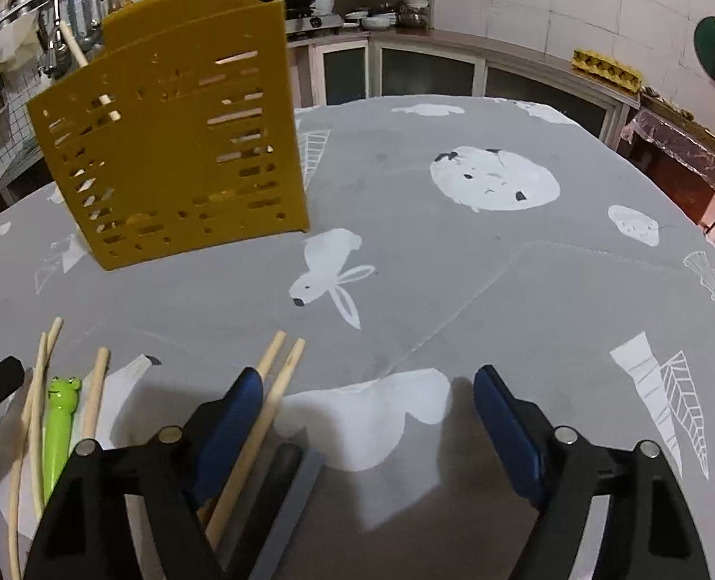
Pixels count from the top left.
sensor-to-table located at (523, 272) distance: 16.2 cm
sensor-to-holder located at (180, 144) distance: 13.5 cm
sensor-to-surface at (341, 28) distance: 110.2 cm
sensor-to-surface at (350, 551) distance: 8.5 cm
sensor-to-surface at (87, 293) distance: 16.2 cm
